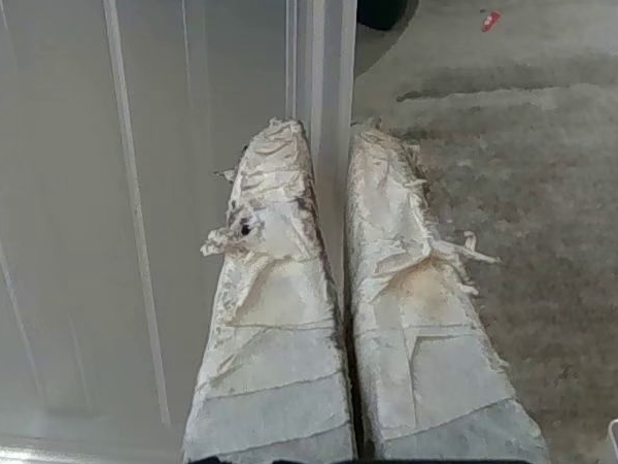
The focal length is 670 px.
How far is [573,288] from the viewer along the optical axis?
87.1 centimetres

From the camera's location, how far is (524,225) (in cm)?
93.3

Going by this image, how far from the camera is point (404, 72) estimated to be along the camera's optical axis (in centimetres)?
114.7

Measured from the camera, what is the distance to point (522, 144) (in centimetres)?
102.9

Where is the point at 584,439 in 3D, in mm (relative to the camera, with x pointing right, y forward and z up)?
(297, 753, -223)

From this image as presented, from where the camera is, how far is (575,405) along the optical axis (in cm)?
77.7

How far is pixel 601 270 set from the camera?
885 mm

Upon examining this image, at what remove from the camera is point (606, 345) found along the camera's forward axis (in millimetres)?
821

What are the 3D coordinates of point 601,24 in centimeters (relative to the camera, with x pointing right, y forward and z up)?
(53.1, 121.5, 38.0)

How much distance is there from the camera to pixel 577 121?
3.470 feet

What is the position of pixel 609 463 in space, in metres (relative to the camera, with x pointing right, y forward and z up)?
(0.301, 0.702, -0.231)

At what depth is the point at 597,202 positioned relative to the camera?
37.60 inches
